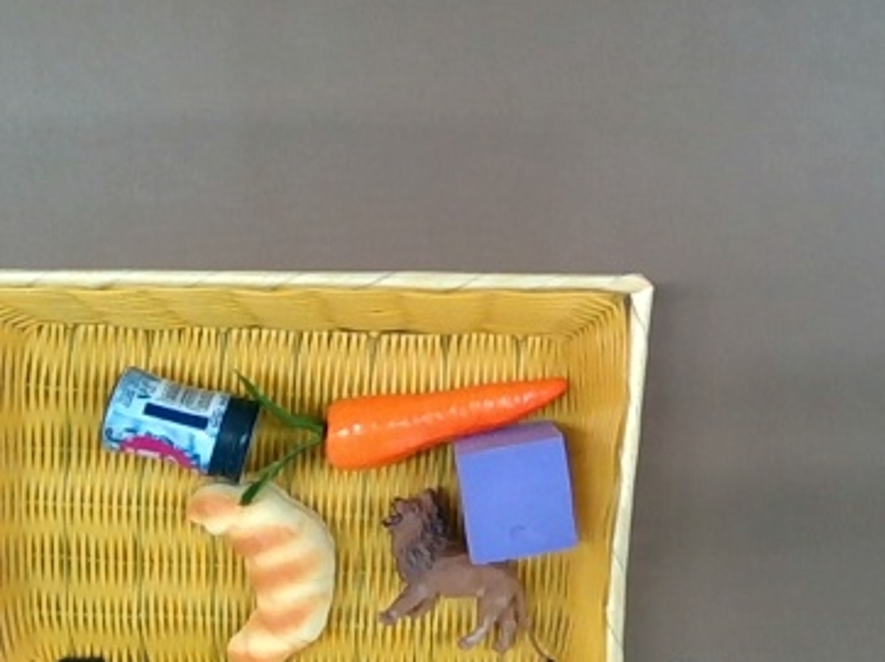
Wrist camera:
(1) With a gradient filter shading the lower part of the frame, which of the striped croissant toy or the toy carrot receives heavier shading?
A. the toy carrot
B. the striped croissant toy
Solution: B
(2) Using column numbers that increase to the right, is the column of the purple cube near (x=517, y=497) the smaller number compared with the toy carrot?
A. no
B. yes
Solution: A
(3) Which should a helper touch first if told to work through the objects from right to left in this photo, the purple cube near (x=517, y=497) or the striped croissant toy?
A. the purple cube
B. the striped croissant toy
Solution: A
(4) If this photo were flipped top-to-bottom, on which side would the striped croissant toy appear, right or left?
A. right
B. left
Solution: B
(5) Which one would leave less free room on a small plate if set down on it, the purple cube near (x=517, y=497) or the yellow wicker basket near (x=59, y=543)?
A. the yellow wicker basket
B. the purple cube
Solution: A
